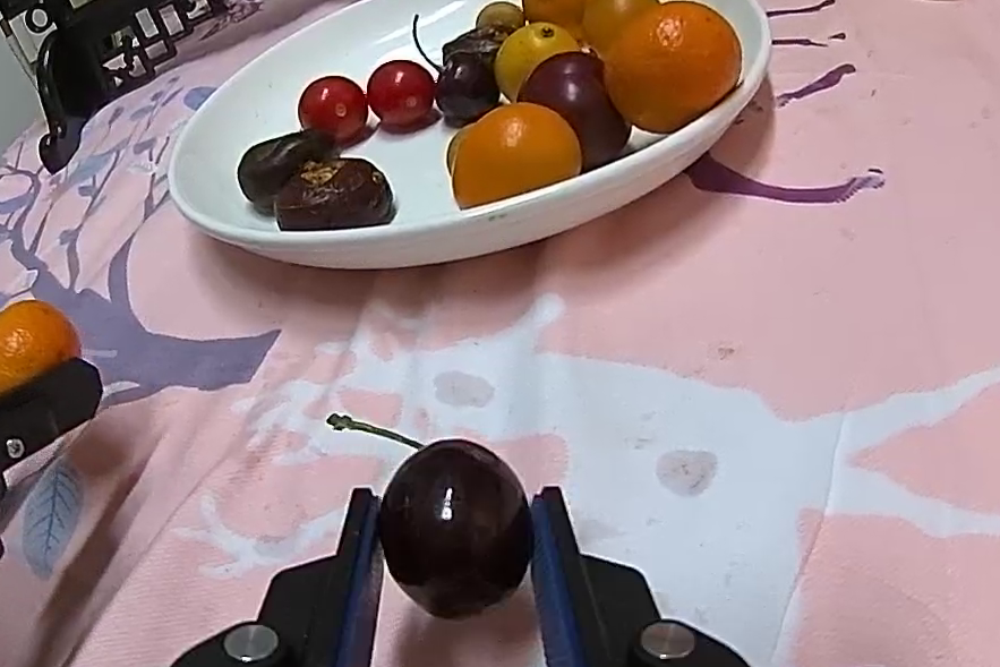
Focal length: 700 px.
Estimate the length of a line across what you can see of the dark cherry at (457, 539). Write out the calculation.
Physical size ≈ 3.1 cm
Edge pixels: (439, 440), (471, 615)
Size in the image = √((471 − 439)² + (615 − 440)²) = 178 px
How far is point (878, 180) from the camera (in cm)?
20.1
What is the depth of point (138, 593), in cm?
16.9
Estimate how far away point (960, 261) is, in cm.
16.7
